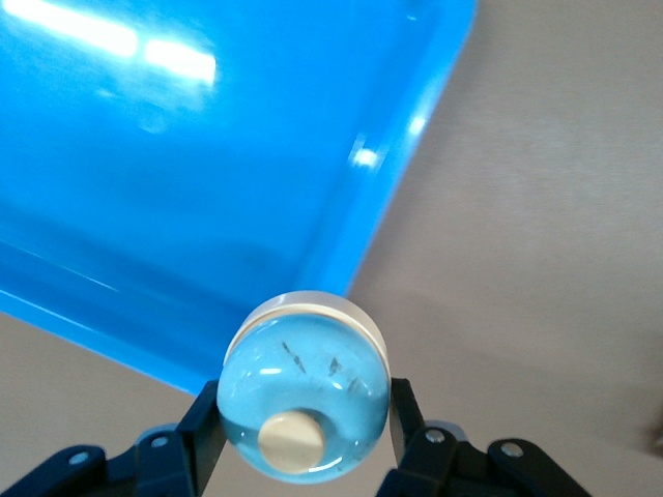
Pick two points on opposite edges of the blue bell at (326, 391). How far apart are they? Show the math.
Actual size ≈ 5.7 cm
Edges: (223, 367), (389, 407)
Size in the image = √((389 − 223)² + (407 − 367)²) = 171 px
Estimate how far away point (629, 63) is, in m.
0.204
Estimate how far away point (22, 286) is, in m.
0.229
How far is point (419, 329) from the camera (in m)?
0.243
